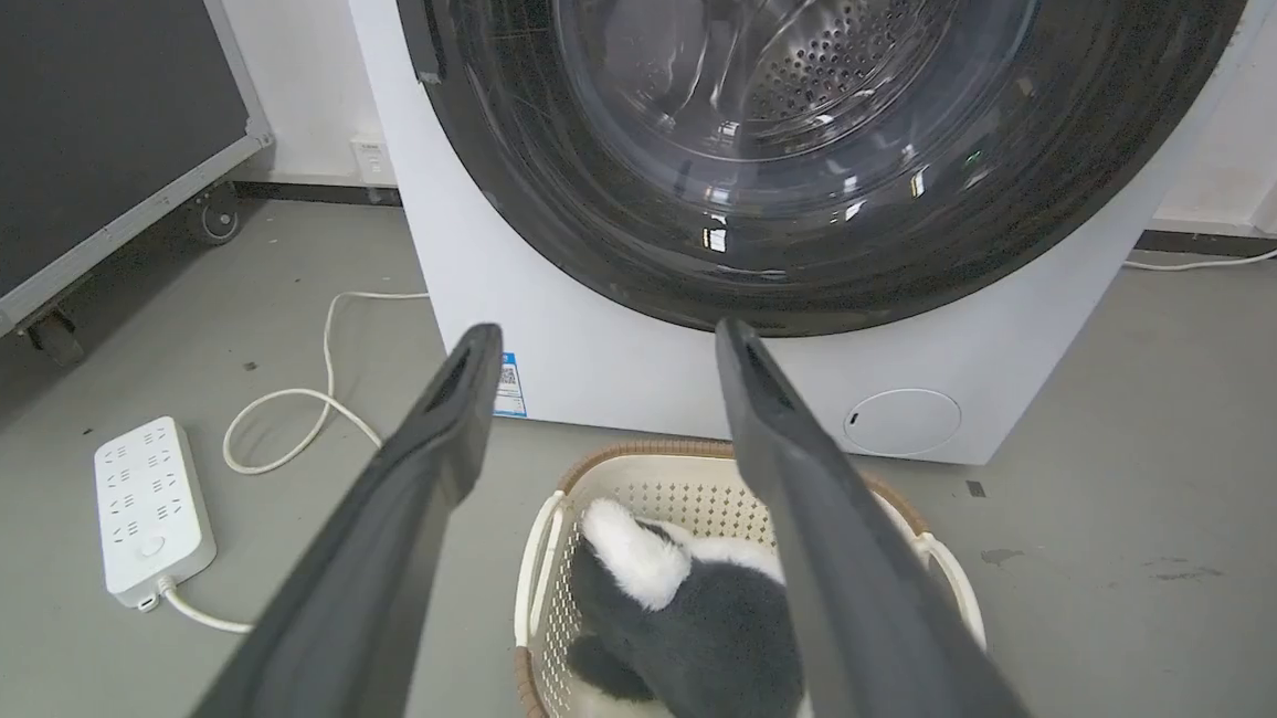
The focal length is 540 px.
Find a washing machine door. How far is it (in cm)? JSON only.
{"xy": [804, 88], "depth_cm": 40.8}
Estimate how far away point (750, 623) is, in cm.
38.4
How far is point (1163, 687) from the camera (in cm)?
43.6
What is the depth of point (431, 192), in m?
0.468
